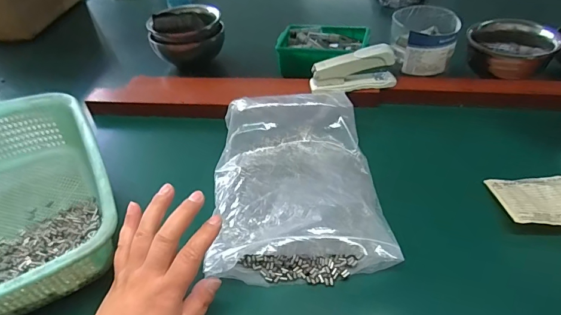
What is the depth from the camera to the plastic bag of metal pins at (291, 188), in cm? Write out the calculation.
Edges: (204, 257), (404, 257)
Physical size across the view ≈ 22.6 cm
Size in the image = 404 − 204 = 200 px
Focal length ≈ 390 px
Distance = focal length × physical size / size in the image = 390 × 22.6 / 200 = 44.1 cm
